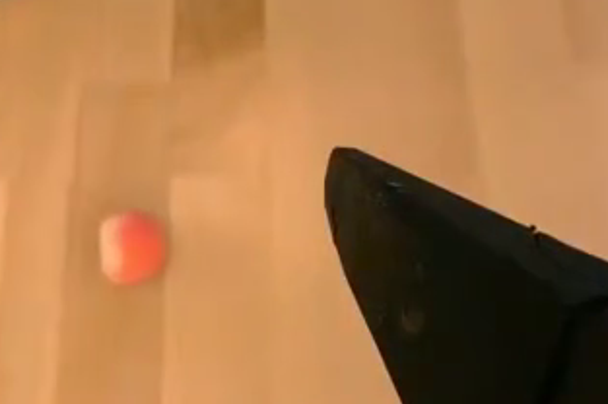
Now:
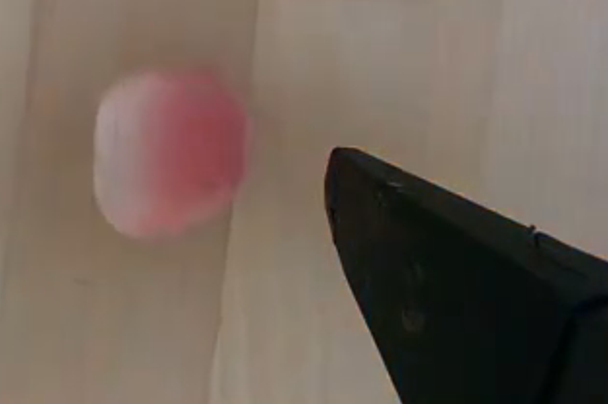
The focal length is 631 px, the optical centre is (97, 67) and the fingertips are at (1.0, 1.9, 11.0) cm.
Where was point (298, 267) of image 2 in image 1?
[203, 315]
